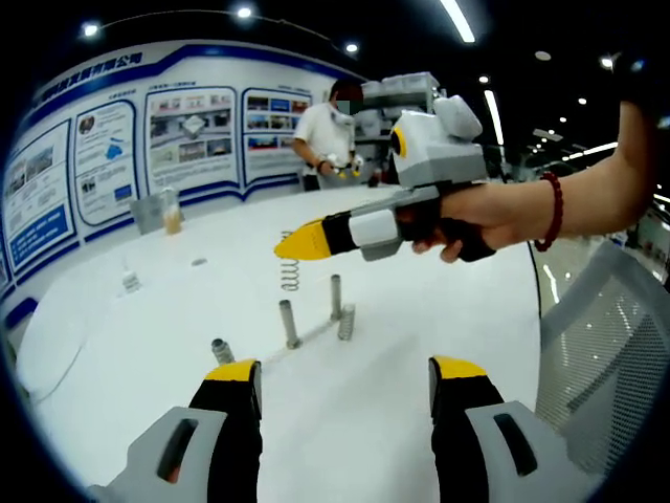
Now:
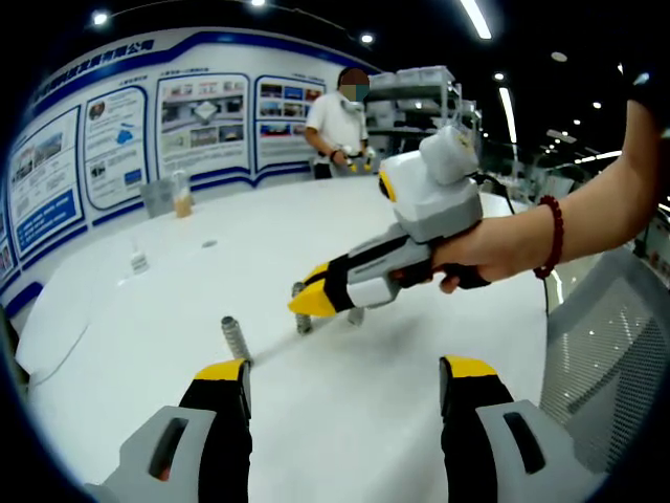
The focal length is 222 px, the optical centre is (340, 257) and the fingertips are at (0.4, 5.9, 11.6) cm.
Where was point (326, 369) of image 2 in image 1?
[318, 382]
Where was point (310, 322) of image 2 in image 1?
[298, 337]
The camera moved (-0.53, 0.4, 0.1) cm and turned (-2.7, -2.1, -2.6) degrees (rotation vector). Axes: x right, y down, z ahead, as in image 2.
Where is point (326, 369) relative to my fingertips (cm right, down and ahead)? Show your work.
Match in image 1: (318, 382)
Lens distortion: too large to triangulate
Depth by eye ≈ 18.2 cm
Right of the camera ≈ -1.3 cm
Down from the camera ≈ 10.1 cm
From the fingertips = (right, down, depth) − fingertips = (-1.3, 10.1, 18.2) − (0.4, 5.9, 11.6) = (-1.7, 4.2, 6.6) cm
Between the fingers? no
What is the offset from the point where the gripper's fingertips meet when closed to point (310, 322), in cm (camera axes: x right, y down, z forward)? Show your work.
Match in image 1: (298, 337)
Lens distortion: small
Without the rotation = (298, 337) rotated by (2.7, 2.1, 2.6) degrees = (304, 323)
Parallax in x = 304 − 310 = -6 px, too small to triangulate
Depth by eye ≈ 22.7 cm
Right of the camera ≈ -3.2 cm
Down from the camera ≈ 6.9 cm
From the fingertips = (right, down, depth) − fingertips = (-3.2, 6.9, 22.7) − (0.4, 5.9, 11.6) = (-3.6, 1.0, 11.1) cm
Between the fingers? no
